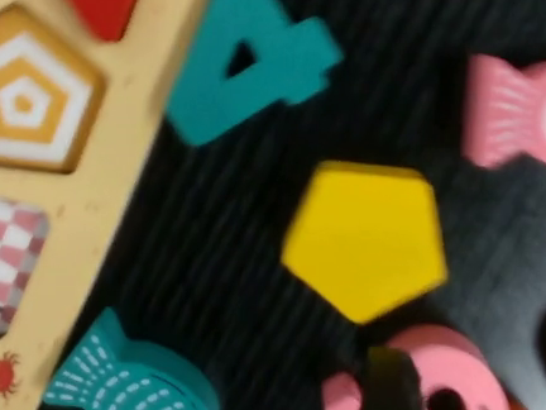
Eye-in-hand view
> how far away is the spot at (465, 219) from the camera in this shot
About 0.174 meters
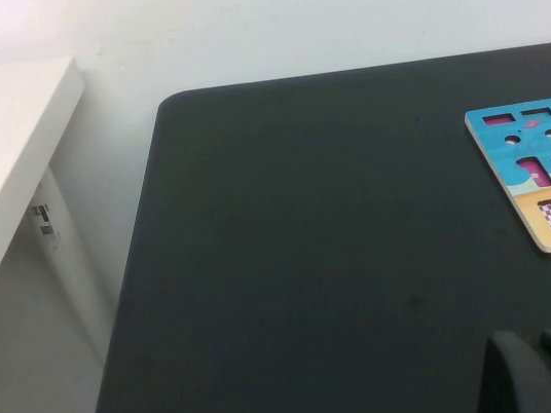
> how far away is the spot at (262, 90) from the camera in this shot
About 0.637 meters
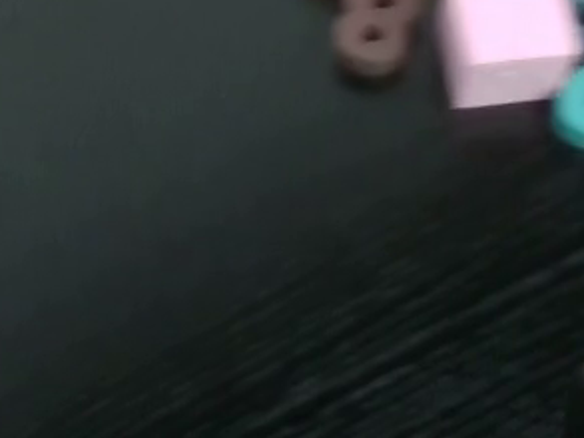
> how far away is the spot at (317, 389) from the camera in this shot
About 0.380 meters
